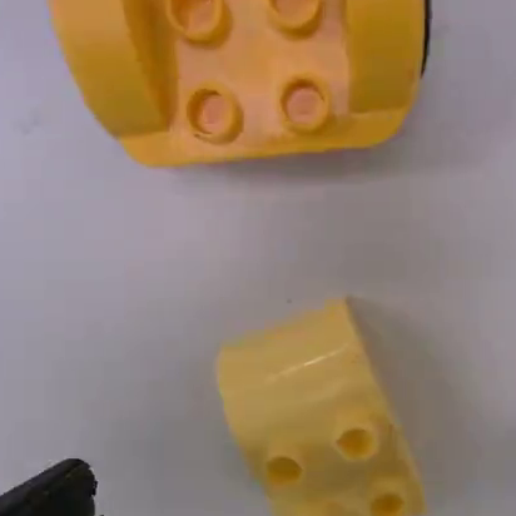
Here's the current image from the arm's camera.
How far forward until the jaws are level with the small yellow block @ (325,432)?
approximately 0.006 meters
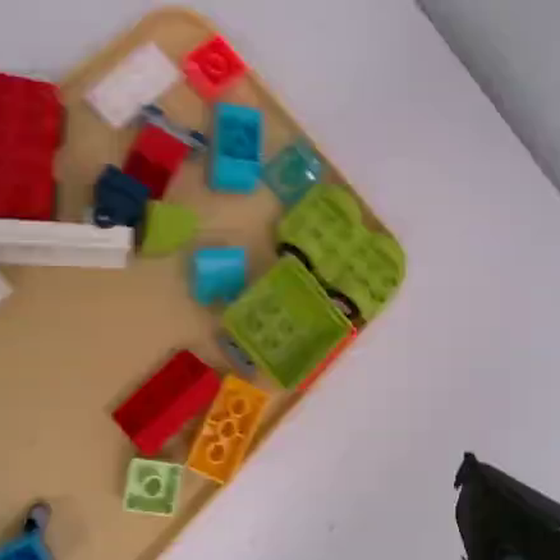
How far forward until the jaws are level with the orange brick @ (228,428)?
approximately 0.186 meters
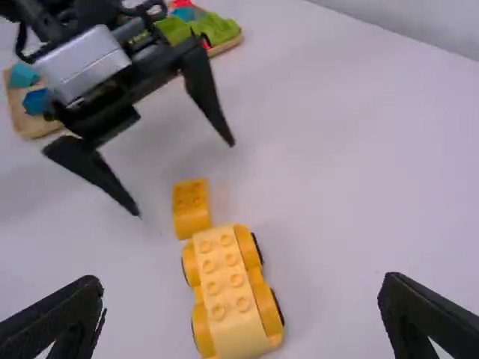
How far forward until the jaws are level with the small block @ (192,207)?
approximately 0.156 meters
